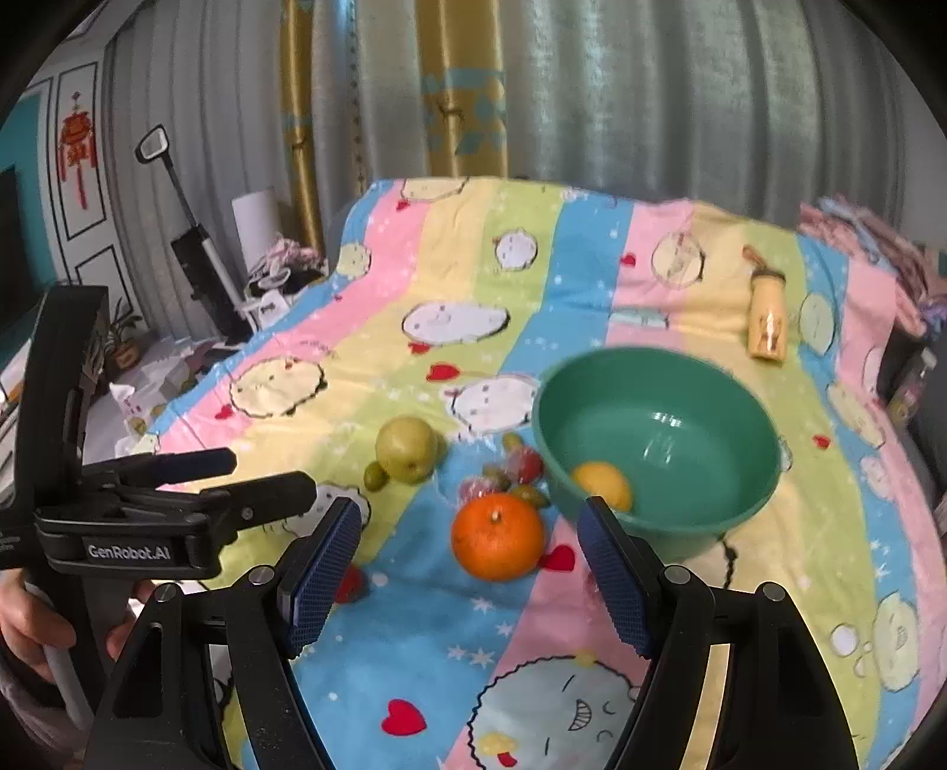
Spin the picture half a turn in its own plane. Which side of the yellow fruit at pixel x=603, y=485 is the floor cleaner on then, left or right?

Right

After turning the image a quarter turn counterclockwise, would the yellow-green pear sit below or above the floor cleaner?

Above

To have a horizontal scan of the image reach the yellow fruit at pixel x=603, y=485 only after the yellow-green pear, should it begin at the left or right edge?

Left

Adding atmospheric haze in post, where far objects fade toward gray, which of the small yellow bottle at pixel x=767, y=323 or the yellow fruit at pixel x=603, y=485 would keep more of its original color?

The yellow fruit

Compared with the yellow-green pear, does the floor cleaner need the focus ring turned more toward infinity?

Yes

